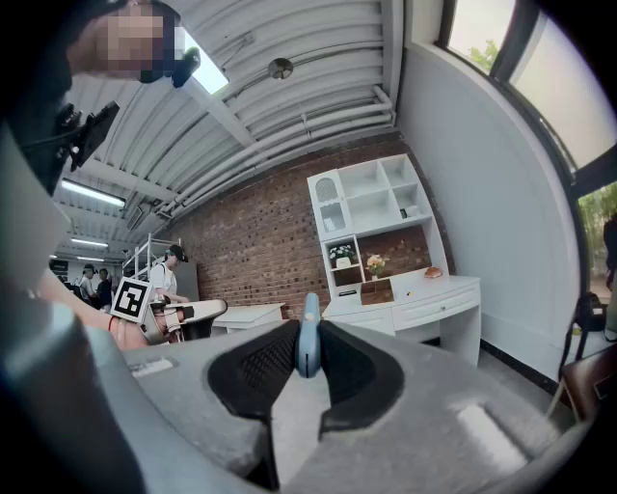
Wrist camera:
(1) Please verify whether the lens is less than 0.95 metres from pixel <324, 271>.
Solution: No.
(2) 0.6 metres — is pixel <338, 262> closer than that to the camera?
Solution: No.
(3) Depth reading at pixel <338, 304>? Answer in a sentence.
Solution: Pixel <338, 304> sits 0.98 metres from the camera.
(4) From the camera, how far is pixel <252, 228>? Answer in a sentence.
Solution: From where the picture was taken, pixel <252, 228> is about 1.81 metres away.
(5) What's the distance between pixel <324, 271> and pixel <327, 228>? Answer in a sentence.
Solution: The Euclidean distance from pixel <324, 271> to pixel <327, 228> measures 0.50 metres.
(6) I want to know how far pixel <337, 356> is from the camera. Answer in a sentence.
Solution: The camera sees pixel <337, 356> at a depth of 0.08 metres.
